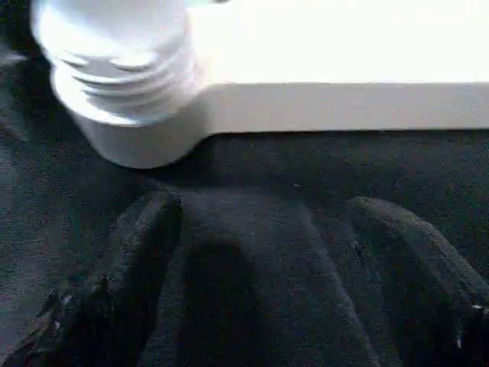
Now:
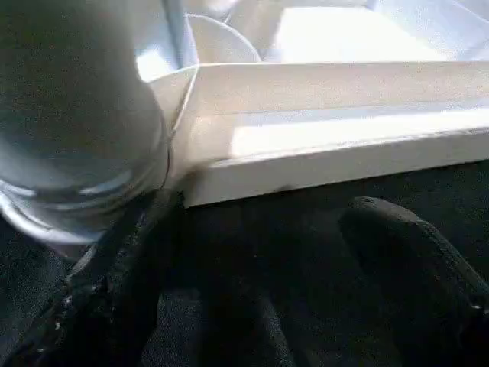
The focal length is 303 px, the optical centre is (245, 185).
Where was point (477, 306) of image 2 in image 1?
on the gripper
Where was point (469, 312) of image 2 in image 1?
on the gripper
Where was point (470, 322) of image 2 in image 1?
on the gripper
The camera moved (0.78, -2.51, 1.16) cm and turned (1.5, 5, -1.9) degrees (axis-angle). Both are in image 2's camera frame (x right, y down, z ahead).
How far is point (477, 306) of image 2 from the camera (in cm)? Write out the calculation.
Match in image 1: it moves with the camera, so can't triangulate
Depth: about 5.6 cm
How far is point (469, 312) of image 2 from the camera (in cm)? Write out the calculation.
Match in image 1: it moves with the camera, so can't triangulate
Depth: about 5.7 cm
